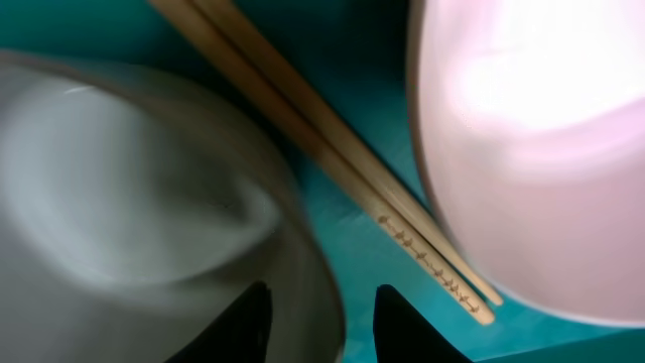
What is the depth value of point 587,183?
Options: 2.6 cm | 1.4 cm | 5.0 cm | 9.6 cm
9.6 cm
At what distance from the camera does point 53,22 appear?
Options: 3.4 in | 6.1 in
3.4 in
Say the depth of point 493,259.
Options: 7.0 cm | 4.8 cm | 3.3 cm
7.0 cm
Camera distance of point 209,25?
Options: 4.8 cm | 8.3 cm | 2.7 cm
8.3 cm
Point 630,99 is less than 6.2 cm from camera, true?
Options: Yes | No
No
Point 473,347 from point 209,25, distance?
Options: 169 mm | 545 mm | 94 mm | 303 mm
169 mm
